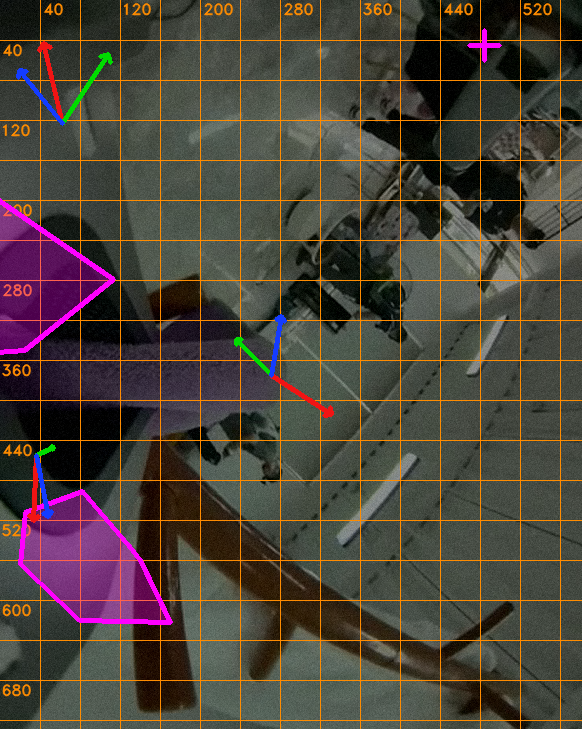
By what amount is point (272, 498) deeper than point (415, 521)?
~1.61 m
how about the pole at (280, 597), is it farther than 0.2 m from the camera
nope
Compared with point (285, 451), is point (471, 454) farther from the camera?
nope
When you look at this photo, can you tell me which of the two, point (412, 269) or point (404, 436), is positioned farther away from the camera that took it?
point (412, 269)
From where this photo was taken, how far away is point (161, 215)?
~1.02 m
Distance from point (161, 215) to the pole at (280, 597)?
~1.43 m
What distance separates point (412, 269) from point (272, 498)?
~4.94 m
